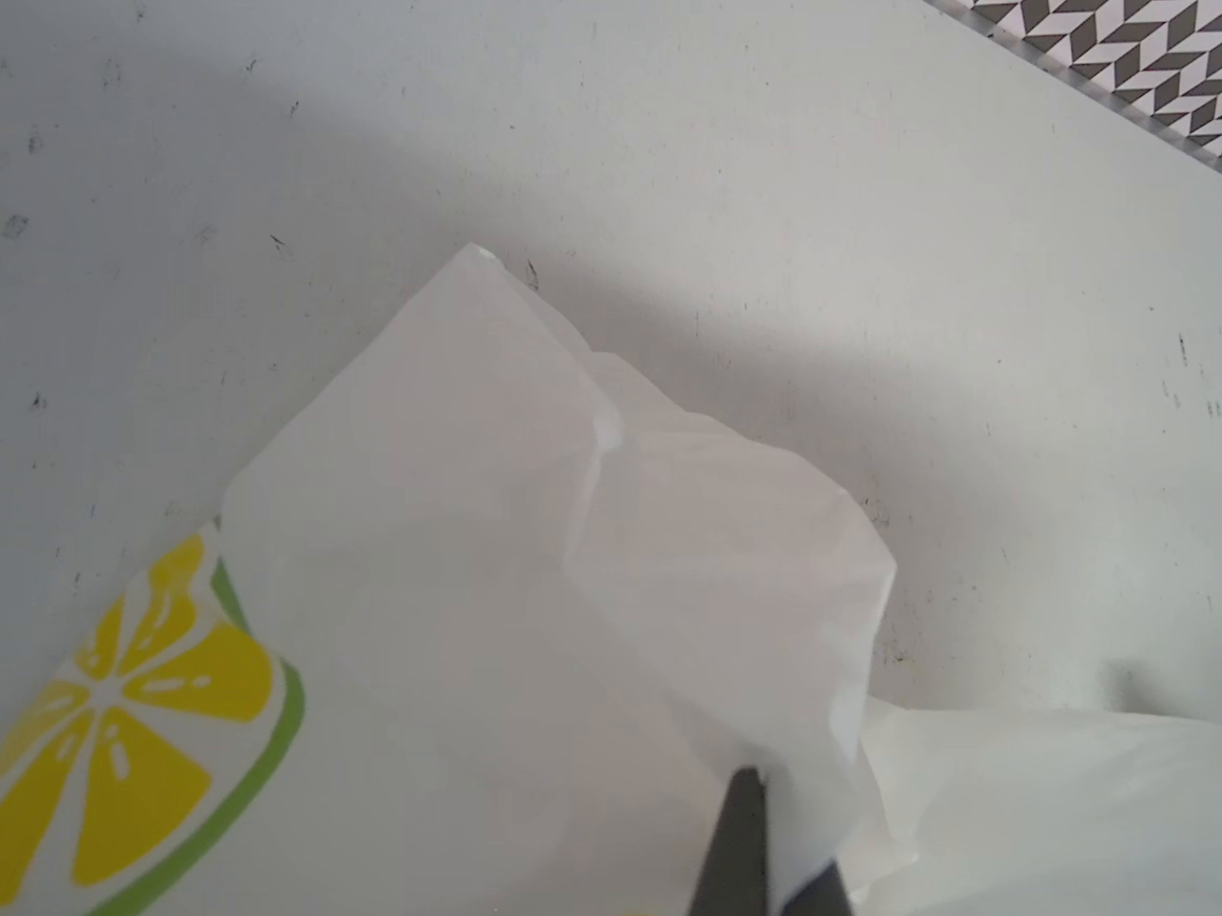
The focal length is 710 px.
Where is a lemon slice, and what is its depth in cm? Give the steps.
Pixel: (142, 749)
Edges: (27, 708), (200, 855)
Size in the image = √((200 − 27)² + (855 − 708)²) = 227 px
True size ≈ 5.2 cm
Depth = focal length × true size / size in the image = 710 × 5.2 / 227 = 16.3 cm
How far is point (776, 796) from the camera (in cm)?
8.2
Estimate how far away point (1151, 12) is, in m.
0.475
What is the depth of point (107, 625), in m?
0.178
